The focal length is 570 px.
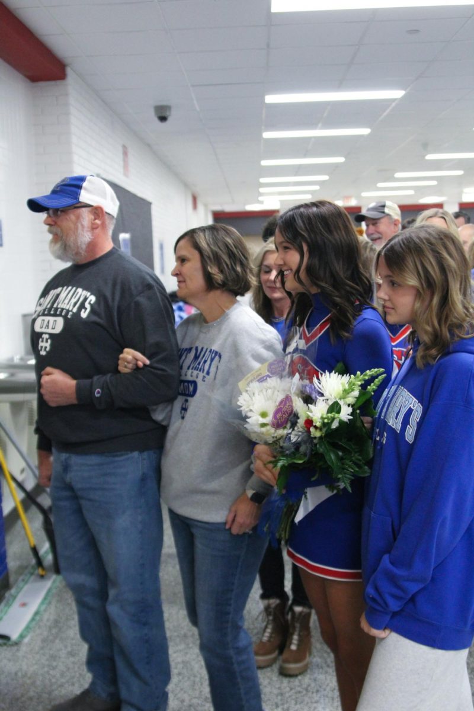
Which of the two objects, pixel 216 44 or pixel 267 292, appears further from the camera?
pixel 216 44

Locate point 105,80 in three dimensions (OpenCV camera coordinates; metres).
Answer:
(-1.16, -2.43, 5.06)

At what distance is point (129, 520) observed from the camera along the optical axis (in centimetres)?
172

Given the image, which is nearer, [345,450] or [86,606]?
[345,450]

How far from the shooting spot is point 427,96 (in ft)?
20.5

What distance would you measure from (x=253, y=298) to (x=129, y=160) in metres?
4.93

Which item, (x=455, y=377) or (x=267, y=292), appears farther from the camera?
(x=267, y=292)

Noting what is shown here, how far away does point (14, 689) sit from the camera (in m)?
2.10

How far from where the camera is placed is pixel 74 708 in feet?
6.09

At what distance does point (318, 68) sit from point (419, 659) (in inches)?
203

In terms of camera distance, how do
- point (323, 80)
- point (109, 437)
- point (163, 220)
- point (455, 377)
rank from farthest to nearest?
point (163, 220) → point (323, 80) → point (109, 437) → point (455, 377)

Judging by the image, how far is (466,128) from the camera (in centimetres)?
794

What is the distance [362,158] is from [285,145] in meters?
2.01

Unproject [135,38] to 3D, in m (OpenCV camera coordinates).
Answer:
(-0.75, -2.32, 4.21)

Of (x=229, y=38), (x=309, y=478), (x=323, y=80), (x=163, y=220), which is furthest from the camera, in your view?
(x=163, y=220)

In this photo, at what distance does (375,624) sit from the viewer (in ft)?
3.70

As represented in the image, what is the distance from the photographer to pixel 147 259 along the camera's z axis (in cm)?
737

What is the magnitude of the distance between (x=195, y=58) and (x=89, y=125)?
1174 millimetres

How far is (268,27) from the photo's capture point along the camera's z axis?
4141 mm

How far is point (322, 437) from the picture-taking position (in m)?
1.21

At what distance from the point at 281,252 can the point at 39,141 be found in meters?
3.79

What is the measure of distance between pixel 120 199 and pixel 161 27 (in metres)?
2.16

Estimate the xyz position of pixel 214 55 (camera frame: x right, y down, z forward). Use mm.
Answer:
(-186, -2440, 4672)
